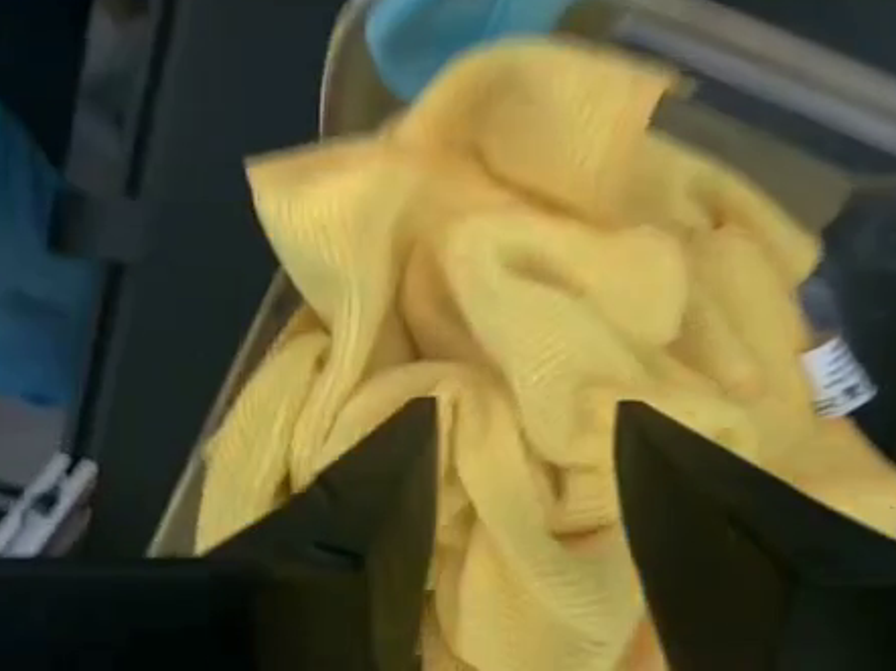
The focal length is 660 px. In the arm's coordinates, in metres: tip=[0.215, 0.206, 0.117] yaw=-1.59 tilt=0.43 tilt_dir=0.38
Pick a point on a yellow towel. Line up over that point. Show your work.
Yellow towel: at (546, 272)
Going straight down, the gripper lands at: (542, 407)
Offset right in the picture ≈ -0.001 m
Offset up in the picture ≈ 0.028 m
Picture right, in the arm's axes = (cos(yaw), sin(yaw)) = (cos(-1.59), sin(-1.59)) = (-0.019, -1.000)
Picture up, in the arm's axes = (-sin(yaw), cos(yaw)) = (1.000, -0.019)
Move = offset right × picture right + offset up × picture up = -0.001 × (-0.019, -1.000) + 0.028 × (1.000, -0.019) = (0.028, 0.000) m
New position = tip + move = (0.215, 0.206) + (0.028, 0.000) = (0.243, 0.206) m
Length of the move = √(0.028² + 0.000²) = 0.028 m
Already lined up (within 0.02 m)? 0.028 ≥ 0.02, so no
